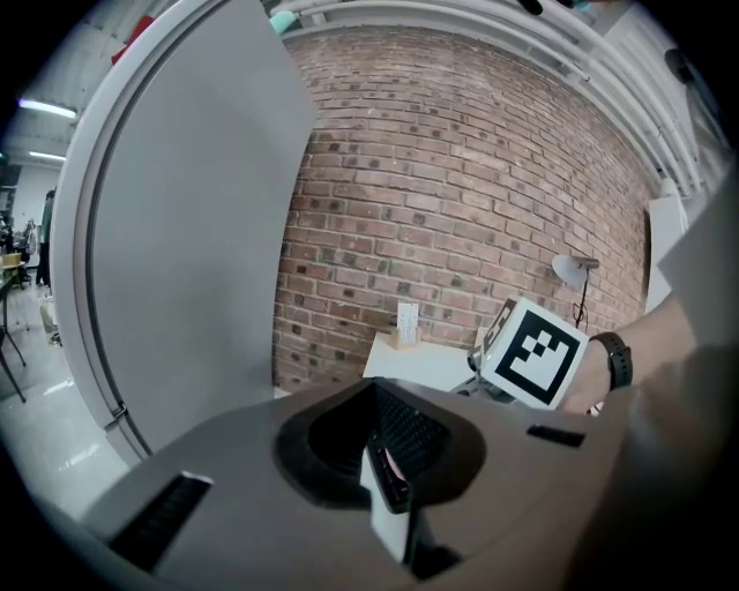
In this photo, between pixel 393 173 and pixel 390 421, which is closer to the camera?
pixel 390 421

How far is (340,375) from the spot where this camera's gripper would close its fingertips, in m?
0.600

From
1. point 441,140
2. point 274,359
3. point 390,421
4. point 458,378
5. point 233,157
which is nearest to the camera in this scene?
point 390,421

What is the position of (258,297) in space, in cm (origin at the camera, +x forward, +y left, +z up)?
(45.9, 32.8, -0.7)

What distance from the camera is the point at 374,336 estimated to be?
60.0 cm

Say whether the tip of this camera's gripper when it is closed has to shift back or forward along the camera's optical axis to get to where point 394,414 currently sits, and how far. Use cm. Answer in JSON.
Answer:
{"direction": "back", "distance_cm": 3.0}

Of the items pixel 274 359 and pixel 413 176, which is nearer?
pixel 413 176

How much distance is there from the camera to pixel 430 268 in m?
0.550

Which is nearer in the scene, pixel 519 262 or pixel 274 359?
pixel 519 262

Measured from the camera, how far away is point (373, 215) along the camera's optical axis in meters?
0.545

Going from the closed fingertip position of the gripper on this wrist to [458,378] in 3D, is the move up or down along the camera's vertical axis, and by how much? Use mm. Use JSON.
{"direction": "down", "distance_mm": 149}

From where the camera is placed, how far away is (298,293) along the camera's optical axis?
1.997 ft

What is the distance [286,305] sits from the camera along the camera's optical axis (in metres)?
0.620

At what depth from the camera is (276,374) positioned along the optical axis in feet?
2.197

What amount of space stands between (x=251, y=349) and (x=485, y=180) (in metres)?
0.957

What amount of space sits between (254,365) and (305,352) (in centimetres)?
19.9

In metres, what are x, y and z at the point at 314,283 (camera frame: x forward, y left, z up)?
(0.597, 0.196, 0.040)

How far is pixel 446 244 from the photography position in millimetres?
533

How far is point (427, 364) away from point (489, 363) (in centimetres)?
36.0

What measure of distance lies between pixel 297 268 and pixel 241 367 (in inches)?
14.69

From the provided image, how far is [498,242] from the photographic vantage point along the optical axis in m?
0.510

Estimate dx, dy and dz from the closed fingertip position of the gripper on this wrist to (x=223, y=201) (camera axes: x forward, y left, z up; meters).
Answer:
(0.158, 0.307, 0.245)

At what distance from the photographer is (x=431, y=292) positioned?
0.560 m

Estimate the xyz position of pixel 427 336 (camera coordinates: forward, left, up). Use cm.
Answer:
(58.0, -20.1, -14.6)

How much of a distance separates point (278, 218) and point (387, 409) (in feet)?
1.841

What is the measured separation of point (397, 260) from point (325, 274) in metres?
0.252

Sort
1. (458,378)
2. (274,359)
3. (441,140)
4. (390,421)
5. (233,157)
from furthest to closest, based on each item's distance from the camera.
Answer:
(274,359)
(441,140)
(458,378)
(233,157)
(390,421)
